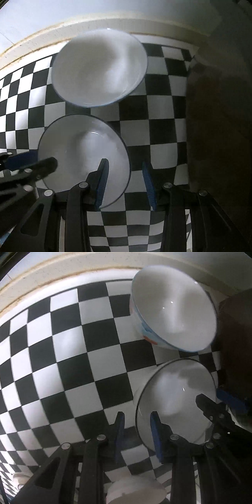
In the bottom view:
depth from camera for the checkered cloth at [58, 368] 13.7 cm
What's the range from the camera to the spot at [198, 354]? 17.5 cm
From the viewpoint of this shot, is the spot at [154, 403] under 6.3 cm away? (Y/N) N
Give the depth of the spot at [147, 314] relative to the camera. 14.9 cm
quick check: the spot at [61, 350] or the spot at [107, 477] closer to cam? the spot at [61, 350]
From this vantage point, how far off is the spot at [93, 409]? 15.0 cm
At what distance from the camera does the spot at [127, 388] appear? 15.7 cm
